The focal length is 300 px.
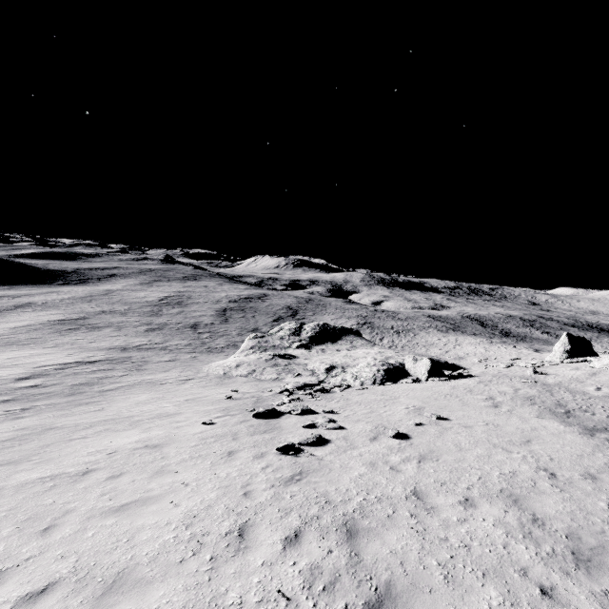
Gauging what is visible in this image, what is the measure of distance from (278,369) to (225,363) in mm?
6027

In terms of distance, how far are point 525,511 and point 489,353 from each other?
46.2 meters

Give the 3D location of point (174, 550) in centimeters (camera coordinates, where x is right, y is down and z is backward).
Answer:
(-240, 455, -563)

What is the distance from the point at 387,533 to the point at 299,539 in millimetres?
1745

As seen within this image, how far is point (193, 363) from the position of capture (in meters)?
34.2

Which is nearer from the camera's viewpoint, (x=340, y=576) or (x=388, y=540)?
(x=340, y=576)

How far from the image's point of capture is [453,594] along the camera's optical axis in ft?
15.3

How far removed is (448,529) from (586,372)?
2270 cm

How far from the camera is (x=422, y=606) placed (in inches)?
175

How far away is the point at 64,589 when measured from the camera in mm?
4824

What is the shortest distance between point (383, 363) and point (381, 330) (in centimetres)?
4306

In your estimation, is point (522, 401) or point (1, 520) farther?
point (522, 401)

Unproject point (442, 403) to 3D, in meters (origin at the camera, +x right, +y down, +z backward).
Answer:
(7.07, 5.11, -15.66)

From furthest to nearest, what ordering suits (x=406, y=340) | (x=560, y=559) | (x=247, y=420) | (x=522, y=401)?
(x=406, y=340) > (x=522, y=401) > (x=247, y=420) > (x=560, y=559)

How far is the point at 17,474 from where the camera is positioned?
9.00 m

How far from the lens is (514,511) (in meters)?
6.70

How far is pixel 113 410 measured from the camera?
53.2 ft

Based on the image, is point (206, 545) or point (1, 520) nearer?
point (206, 545)

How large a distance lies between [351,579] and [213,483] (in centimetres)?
453

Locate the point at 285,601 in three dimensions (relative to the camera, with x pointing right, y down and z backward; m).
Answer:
(-0.28, 4.43, -4.54)

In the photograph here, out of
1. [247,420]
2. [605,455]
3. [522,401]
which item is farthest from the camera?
[522,401]

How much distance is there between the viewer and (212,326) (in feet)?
200

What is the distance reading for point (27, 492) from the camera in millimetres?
7953
